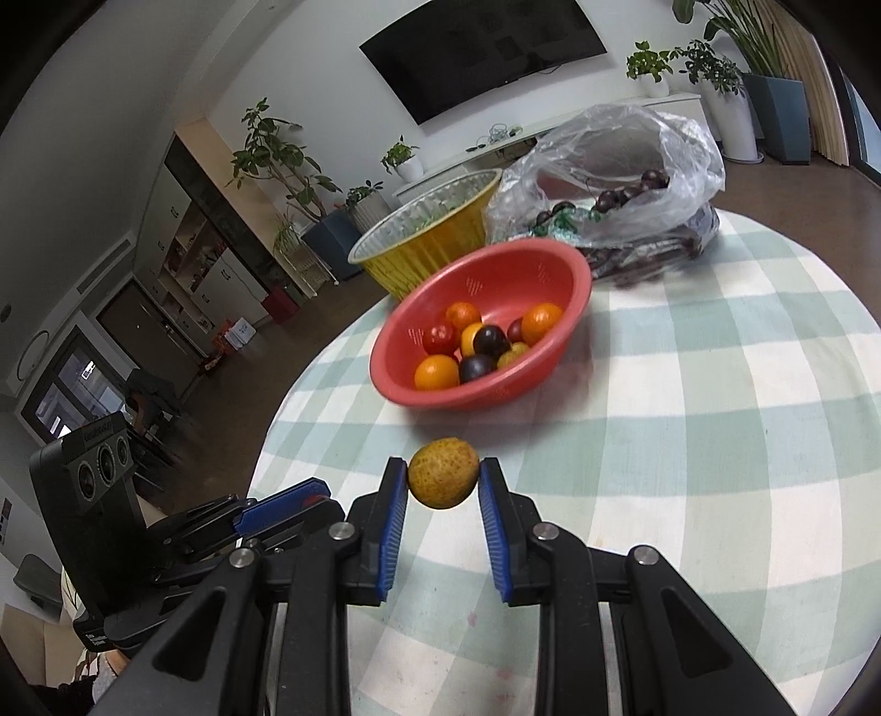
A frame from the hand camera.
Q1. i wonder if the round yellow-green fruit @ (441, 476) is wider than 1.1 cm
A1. Yes

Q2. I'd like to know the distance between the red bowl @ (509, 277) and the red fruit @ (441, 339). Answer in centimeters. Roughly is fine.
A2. 11 cm

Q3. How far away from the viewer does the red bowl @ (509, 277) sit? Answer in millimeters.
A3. 321 mm

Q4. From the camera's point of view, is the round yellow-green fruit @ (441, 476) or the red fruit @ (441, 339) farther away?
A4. The red fruit

